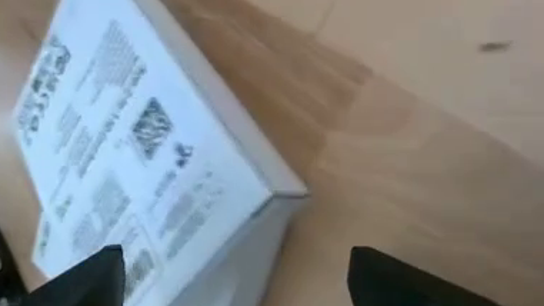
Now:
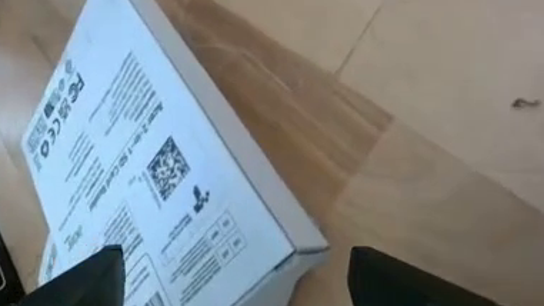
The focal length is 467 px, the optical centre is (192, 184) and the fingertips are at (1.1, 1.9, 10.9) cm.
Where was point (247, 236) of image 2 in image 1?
[229, 185]
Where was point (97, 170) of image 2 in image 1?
[85, 139]
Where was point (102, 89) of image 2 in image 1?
[87, 59]
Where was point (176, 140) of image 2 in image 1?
[159, 101]
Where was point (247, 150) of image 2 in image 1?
[226, 104]
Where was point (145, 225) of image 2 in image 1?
[132, 187]
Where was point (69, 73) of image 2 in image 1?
[55, 47]
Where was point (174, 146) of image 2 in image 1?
[158, 106]
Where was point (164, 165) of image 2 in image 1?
[149, 125]
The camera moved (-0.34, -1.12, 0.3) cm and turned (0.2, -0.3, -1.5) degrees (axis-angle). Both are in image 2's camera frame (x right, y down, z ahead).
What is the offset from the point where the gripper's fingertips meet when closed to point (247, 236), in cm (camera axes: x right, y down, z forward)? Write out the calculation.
Same point in image 1: (229, 185)
Lens distortion: small
Corrected for the turn = (229, 185) rotated by (-0.2, 0.3, 1.5) degrees = (231, 188)
Disparity in y = 188 - 236 = -48 px
Pixels from centre = 188 - 184 = 4 px
Depth = (focal length * move down - pixels from centre * move ahead) / disparity = (467 * (-1.12) - 4 * 0.3) / (-48) = (-523.04 - 1.2) / (-48) = -524.24 / (-48) = 10.9 cm
Right of the camera = (x - centre x) * depth / focal length = (247 - 192) * 10.9 / 467 = 1.3 cm
Down from the camera = (y - centre y) * depth / focal length = (236 - 184) * 10.9 / 467 = 1.2 cm
From the fingertips = (right, down, depth) - fingertips = (1.3, 1.2, 10.9) - (1.1, 1.9, 10.9) = (0.2, -0.7, 0.0) cm
Between the fingers? yes
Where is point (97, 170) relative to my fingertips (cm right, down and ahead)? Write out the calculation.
Same point in image 1: (85, 139)
Lens distortion: small
Corrected for the turn = (85, 139) rotated by (-0.2, 0.3, 1.5) degrees = (89, 138)
Disparity in y = 138 - 170 = -32 px
Pixels from centre = 138 - 184 = -46 px
Depth = (focal length * move down - pixels from centre * move ahead) / disparity = (467 * (-1.12) - (-46) * 0.3) / (-32) = (-523.04 - (-13.8)) / (-32) = -509.24 / (-32) = 15.9 cm
Right of the camera = (x - centre x) * depth / focal length = (97 - 192) * 15.9 / 467 = -3.2 cm
Down from the camera = (y - centre y) * depth / focal length = (170 - 184) * 15.9 / 467 = -0.5 cm
From the fingertips = (right, down, depth) - fingertips = (-3.2, -0.5, 15.9) - (1.1, 1.9, 10.9) = (-4.3, -2.4, 5.0) cm
Between the fingers? no
